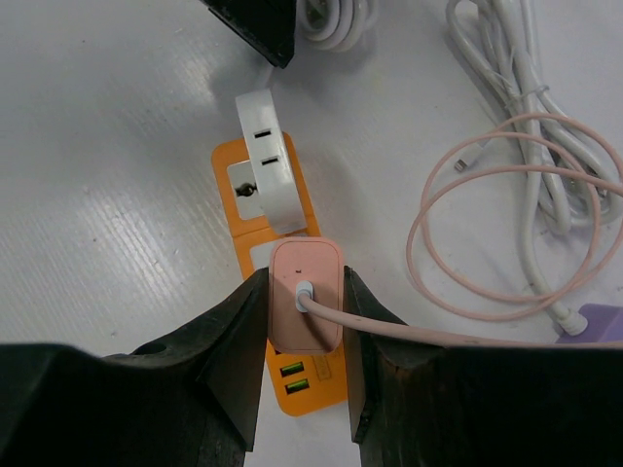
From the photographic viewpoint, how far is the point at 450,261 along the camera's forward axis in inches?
9.82

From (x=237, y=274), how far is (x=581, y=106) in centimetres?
26.6

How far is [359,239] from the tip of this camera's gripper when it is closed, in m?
0.105

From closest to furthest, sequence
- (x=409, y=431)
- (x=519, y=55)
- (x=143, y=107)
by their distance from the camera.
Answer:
(x=409, y=431)
(x=519, y=55)
(x=143, y=107)

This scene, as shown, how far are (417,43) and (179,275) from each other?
0.744 feet

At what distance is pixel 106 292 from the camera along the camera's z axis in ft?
0.775

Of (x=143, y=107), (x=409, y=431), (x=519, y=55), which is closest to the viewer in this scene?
(x=409, y=431)

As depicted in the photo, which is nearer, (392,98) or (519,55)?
(519,55)

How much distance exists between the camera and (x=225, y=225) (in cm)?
24.5

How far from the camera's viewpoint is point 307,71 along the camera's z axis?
0.262m

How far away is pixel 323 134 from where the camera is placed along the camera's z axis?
0.842 ft

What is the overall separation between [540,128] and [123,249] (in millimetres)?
273

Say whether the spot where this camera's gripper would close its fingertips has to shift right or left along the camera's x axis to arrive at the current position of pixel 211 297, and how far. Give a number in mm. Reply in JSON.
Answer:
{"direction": "left", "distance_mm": 62}

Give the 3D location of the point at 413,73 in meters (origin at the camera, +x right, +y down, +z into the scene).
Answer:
(0.065, -0.110, 0.266)

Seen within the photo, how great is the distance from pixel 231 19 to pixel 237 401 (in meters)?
0.196

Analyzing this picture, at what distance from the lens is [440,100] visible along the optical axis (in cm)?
26.4

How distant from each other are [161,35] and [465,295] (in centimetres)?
27.0

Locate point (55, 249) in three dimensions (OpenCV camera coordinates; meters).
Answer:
(-0.166, 0.011, 0.238)

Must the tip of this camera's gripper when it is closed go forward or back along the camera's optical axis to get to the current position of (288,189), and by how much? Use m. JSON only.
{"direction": "forward", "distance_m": 0.023}

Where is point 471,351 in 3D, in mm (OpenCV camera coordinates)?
(14, 11, 34)

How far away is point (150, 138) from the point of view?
0.251m

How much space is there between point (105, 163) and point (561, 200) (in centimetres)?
28.6

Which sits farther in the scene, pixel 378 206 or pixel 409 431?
pixel 378 206

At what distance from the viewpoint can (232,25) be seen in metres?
0.198

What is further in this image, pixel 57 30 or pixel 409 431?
pixel 57 30

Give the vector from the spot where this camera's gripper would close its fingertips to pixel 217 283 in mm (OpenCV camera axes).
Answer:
(-59, 14, 91)

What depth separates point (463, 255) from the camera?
250 millimetres
